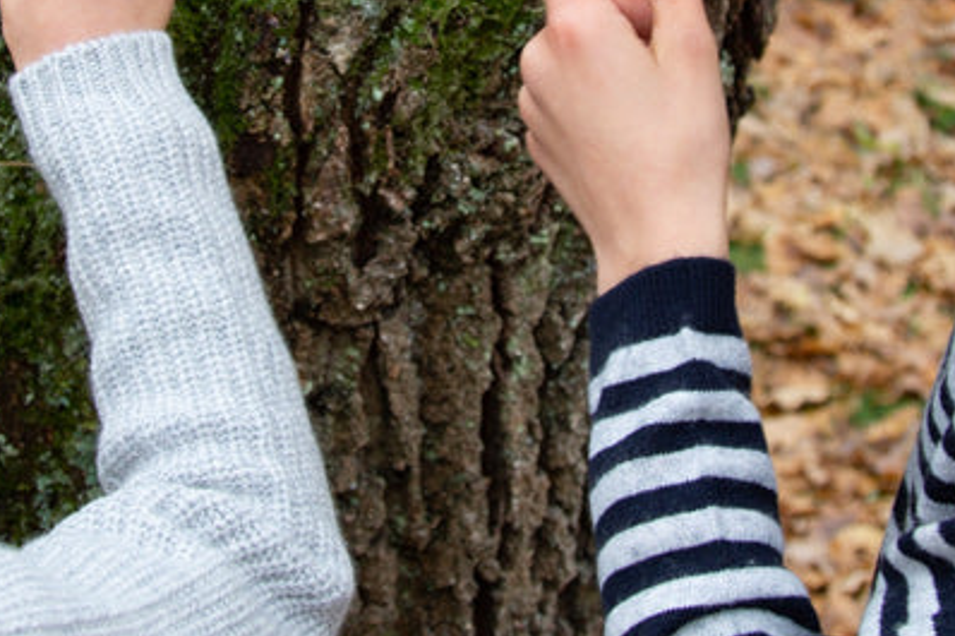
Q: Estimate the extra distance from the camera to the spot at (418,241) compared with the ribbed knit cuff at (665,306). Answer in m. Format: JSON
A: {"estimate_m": 0.183}
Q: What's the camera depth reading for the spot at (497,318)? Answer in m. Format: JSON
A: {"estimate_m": 1.017}
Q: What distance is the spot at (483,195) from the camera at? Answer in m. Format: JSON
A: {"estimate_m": 0.981}
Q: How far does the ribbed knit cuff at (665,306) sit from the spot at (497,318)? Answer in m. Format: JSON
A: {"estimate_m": 0.234}
